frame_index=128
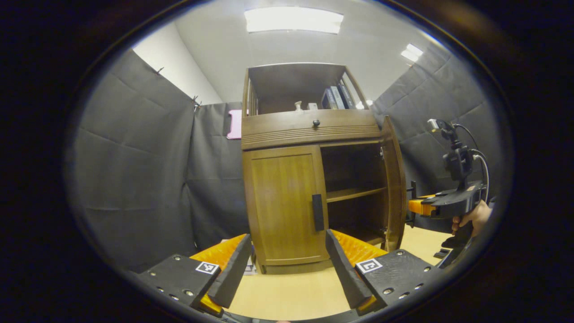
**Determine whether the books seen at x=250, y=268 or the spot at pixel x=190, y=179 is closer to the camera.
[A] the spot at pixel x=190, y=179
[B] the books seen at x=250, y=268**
[B] the books seen at x=250, y=268

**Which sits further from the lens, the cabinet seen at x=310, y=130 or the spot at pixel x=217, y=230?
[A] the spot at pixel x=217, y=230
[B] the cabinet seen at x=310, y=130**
[A] the spot at pixel x=217, y=230

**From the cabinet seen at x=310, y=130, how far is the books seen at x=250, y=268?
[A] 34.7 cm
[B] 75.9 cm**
[B] 75.9 cm

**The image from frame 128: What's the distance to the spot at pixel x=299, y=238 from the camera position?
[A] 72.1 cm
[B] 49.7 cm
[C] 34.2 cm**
[B] 49.7 cm

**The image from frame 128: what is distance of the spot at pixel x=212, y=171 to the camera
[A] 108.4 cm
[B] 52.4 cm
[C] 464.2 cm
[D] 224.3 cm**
[A] 108.4 cm

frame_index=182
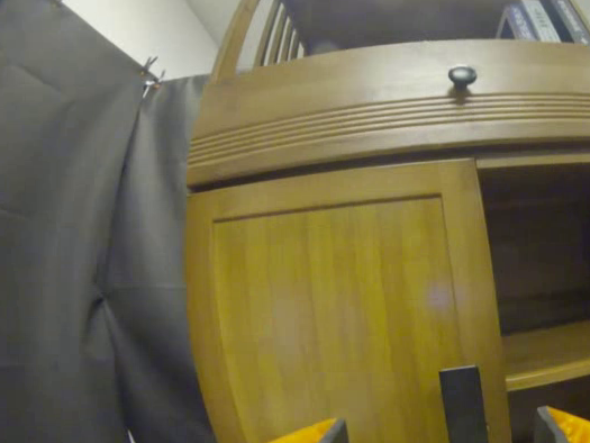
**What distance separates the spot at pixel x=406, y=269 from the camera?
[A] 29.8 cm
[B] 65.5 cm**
[A] 29.8 cm

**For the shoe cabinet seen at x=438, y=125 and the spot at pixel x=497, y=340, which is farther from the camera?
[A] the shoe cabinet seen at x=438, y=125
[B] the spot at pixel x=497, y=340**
[A] the shoe cabinet seen at x=438, y=125

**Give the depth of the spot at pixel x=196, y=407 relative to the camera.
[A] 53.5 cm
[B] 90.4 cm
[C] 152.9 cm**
[B] 90.4 cm

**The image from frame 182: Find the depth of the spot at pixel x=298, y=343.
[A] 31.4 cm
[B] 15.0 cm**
[A] 31.4 cm

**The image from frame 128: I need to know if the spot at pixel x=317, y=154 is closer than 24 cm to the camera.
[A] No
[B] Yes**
[A] No

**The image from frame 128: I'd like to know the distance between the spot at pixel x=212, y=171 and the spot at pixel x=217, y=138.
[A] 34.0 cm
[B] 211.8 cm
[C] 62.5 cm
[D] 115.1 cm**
[A] 34.0 cm

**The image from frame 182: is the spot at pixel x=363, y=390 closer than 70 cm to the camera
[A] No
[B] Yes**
[B] Yes

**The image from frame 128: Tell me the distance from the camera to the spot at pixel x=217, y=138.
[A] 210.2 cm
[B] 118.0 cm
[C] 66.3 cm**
[B] 118.0 cm

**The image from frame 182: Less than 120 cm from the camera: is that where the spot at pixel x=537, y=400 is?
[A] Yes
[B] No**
[A] Yes

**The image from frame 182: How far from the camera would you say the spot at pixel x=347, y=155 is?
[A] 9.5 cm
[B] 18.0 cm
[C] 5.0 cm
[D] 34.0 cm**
[D] 34.0 cm

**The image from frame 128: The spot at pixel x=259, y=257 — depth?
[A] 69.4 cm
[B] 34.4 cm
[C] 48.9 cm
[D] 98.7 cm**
[C] 48.9 cm

